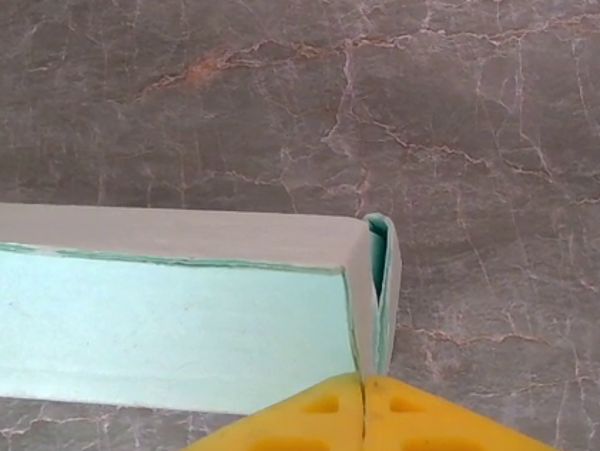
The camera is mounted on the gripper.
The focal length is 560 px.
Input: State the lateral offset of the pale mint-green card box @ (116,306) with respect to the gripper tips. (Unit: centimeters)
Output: 4.9 cm left.
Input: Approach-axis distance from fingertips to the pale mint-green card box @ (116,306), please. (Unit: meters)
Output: Approximately 0.018 m.
